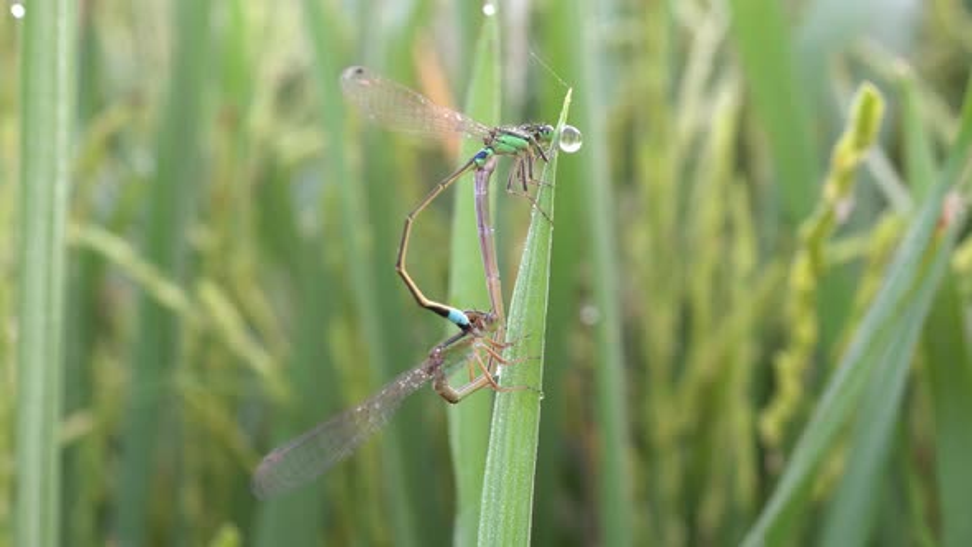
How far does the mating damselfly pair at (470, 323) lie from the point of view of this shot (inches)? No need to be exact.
approximately 4 inches
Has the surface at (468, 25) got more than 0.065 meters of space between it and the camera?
yes
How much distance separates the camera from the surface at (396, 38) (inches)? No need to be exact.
approximately 6 inches
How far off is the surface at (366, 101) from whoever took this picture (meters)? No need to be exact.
approximately 0.13 meters
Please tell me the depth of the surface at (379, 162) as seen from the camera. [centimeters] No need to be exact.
approximately 15 centimeters
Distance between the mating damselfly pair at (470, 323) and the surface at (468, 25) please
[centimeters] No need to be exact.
approximately 4 centimeters
